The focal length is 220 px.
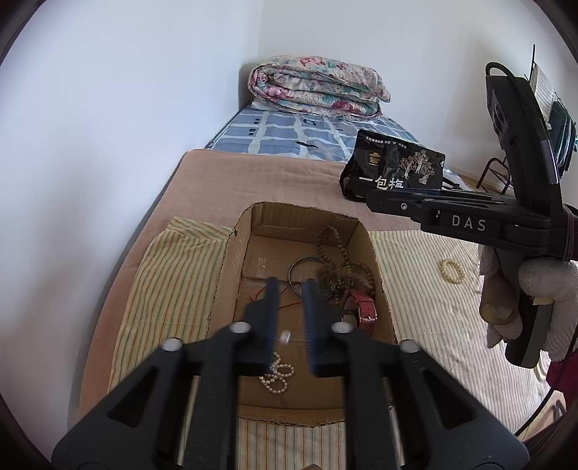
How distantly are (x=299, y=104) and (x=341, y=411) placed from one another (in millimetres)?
1171

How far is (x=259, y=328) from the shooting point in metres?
0.08

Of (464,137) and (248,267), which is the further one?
(464,137)

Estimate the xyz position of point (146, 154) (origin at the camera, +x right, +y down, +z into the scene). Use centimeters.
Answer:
(-26.8, -13.6, 33.8)

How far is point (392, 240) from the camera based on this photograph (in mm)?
381

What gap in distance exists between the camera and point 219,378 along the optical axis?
0.167ft

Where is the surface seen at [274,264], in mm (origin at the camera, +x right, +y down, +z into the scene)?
(-22, 50, 305)

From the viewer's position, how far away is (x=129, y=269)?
0.26 meters

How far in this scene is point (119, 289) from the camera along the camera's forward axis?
0.24m

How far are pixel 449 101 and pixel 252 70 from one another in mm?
1606

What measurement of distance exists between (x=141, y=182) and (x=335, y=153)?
560 millimetres

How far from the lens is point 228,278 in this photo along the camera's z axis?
9.33 inches

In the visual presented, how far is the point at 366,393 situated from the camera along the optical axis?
0.04 meters

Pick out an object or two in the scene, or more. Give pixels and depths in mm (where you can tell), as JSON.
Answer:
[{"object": "open cardboard box", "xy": [242, 253], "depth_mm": 298}, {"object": "brown blanket", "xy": [253, 181], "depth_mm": 474}, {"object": "metal ring", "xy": [301, 269]}, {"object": "red watch strap", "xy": [365, 307], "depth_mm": 213}, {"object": "pale bead bracelet", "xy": [451, 270]}, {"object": "small pearl bracelet", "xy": [276, 376]}]

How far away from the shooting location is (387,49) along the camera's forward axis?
3.593 feet

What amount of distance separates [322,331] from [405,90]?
1857 millimetres

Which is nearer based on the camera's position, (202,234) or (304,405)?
(304,405)

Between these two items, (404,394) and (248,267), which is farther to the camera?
(248,267)
